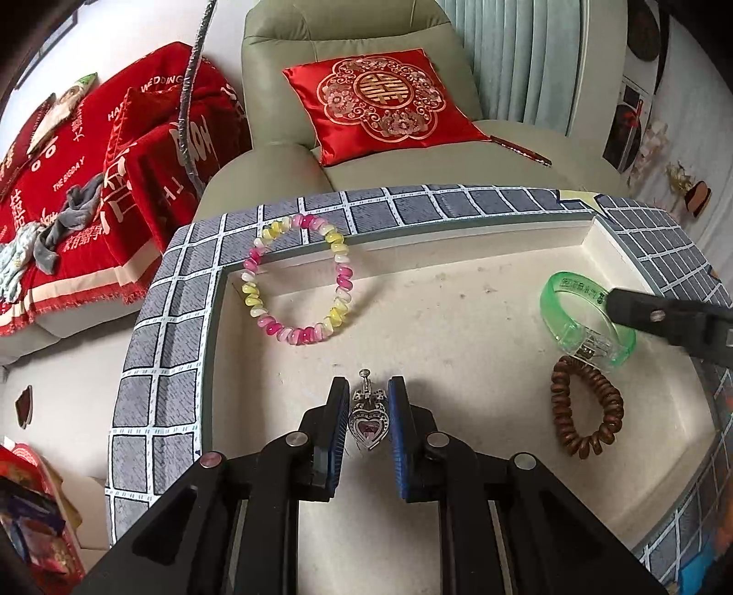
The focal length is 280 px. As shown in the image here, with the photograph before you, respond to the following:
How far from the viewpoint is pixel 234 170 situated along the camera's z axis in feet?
1.45

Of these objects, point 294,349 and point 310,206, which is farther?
point 310,206

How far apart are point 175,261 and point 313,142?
2.022 ft

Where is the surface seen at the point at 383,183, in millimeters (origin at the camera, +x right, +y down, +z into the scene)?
(24, -231, 468)

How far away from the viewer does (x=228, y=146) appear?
2.704 ft

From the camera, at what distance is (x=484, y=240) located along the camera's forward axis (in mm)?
176

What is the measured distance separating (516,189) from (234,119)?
1093 millimetres

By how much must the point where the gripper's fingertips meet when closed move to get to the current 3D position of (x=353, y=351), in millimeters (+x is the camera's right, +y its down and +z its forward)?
(-8, -14, 19)

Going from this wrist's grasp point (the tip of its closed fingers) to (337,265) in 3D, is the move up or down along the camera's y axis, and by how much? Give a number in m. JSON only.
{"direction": "up", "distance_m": 0.060}

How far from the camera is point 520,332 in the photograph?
0.15 metres

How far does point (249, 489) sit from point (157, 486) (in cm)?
11.1

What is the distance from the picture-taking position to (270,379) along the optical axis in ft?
0.46

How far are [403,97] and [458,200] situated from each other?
1.614 ft

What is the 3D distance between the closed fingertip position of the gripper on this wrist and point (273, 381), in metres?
0.05

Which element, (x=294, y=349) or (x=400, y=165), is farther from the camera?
(x=400, y=165)

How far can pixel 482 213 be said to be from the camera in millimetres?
232

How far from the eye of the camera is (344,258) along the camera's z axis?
0.486 ft

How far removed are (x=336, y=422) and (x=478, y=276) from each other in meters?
0.14

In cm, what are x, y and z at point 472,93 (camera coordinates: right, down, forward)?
(35.6, -76.4, 71.3)

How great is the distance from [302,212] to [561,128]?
953 millimetres

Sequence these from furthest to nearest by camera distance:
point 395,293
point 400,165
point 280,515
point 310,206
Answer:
point 400,165 → point 310,206 → point 395,293 → point 280,515

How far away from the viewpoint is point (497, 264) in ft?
0.60

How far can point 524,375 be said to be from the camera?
135 millimetres

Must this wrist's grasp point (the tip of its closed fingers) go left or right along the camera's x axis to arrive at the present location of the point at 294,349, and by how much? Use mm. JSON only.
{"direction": "left", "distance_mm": 41}

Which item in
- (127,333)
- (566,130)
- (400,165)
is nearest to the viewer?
(400,165)

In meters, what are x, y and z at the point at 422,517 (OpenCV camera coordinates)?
(0.023, 0.089, 0.098)

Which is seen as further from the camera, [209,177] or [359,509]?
[209,177]
